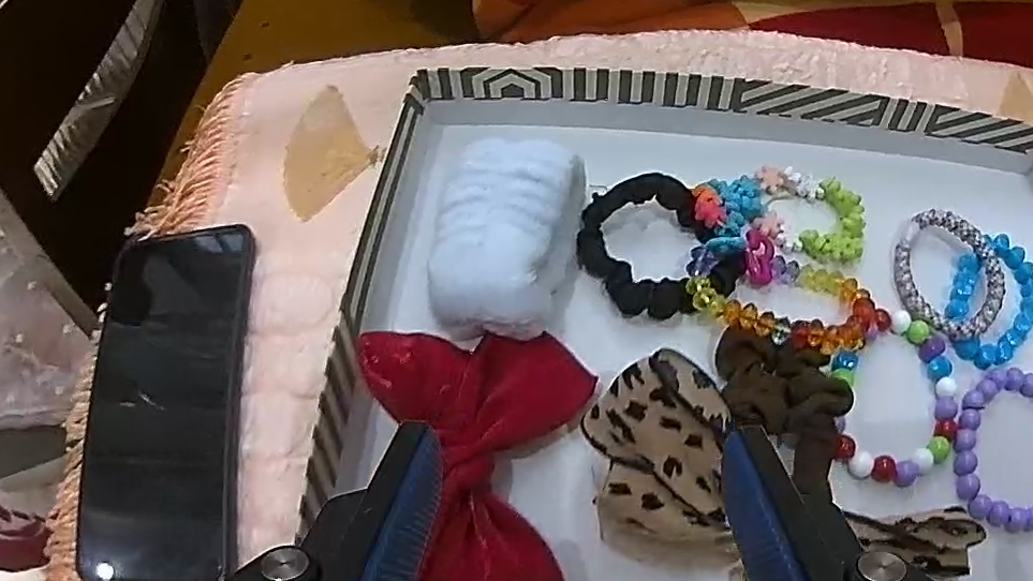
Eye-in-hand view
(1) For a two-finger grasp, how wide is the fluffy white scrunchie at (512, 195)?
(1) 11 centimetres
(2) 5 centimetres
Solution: 2
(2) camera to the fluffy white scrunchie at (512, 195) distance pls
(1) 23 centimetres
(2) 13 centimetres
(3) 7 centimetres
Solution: 1
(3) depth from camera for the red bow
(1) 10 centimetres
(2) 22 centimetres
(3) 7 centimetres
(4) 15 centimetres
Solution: 2
